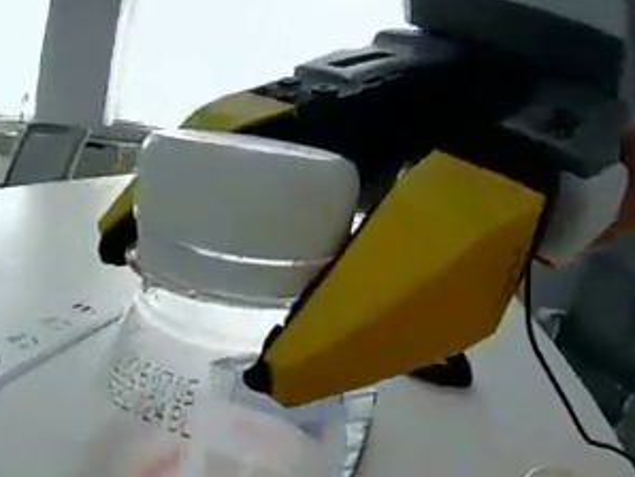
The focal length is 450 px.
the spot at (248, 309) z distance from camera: 6.8 cm.
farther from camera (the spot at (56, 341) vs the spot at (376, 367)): The spot at (56, 341).
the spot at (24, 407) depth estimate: 21.8 cm.
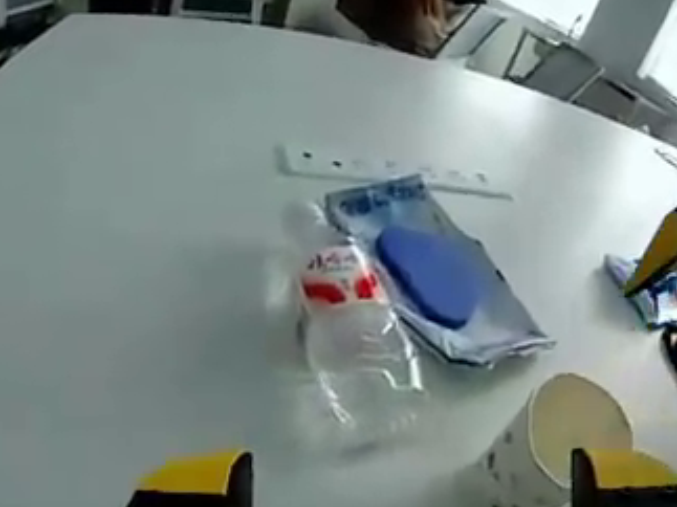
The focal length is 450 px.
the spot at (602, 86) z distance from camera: 204.7 cm.
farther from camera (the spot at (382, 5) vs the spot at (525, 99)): The spot at (382, 5).
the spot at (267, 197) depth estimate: 40.5 cm.
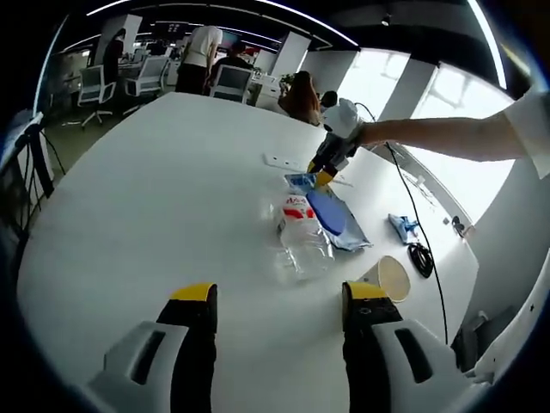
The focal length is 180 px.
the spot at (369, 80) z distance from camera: 283.1 cm.
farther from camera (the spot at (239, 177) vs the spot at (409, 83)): The spot at (409, 83).
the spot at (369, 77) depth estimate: 284.1 cm.
